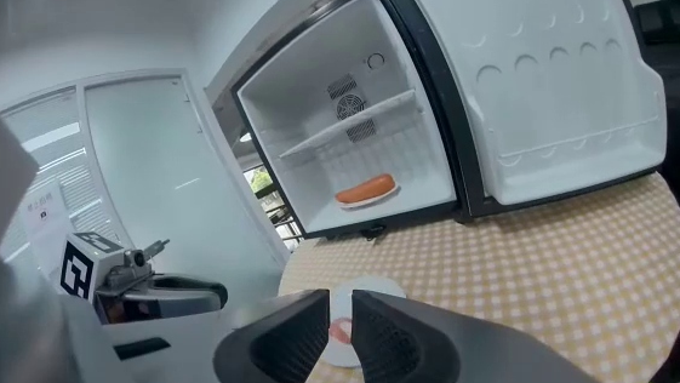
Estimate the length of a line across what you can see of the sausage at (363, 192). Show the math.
True size ≈ 15.4 cm
Endpoints: (341, 202), (393, 179)
Size in pixels = √((393 - 341)² + (202 - 179)²) = 57 px
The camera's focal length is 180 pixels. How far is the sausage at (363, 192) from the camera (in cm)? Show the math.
Depth = focal length × true size / size in pixels = 180 × 15.4 / 57 = 48.6 cm
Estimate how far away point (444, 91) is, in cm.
21.3
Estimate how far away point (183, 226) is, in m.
1.120
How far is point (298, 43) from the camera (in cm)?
30.4
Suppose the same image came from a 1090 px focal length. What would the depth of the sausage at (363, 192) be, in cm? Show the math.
Depth = focal length × true size / size in pixels = 1090 × 15.4 / 57 = 294.5 cm
